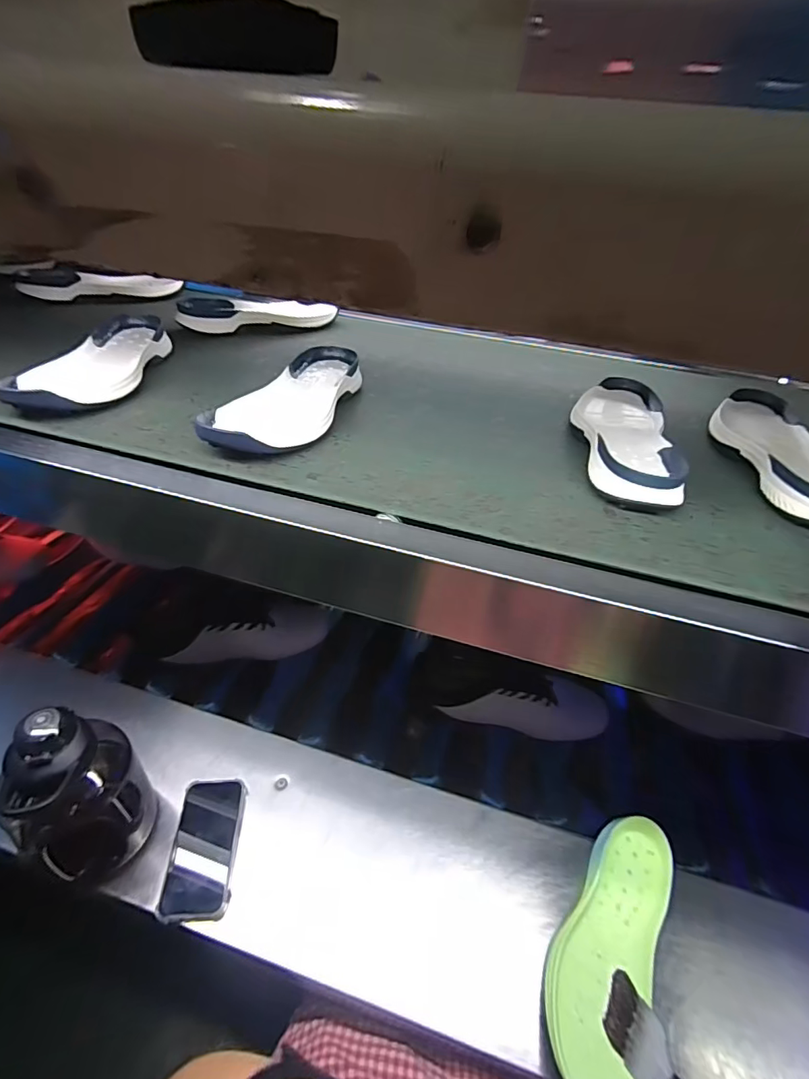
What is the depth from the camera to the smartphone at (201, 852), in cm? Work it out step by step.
Edges: (224, 781), (188, 922)
Actual size across the view ≈ 18.2 cm
Size in pixels = sqrt((224 - 188)^2 + (922 - 781)^2) = 146 px
Focal length ≈ 480 px
Distance from the camera = focal length * actual size / size in pixels = 480 * 18.2 / 146 = 59.8 cm
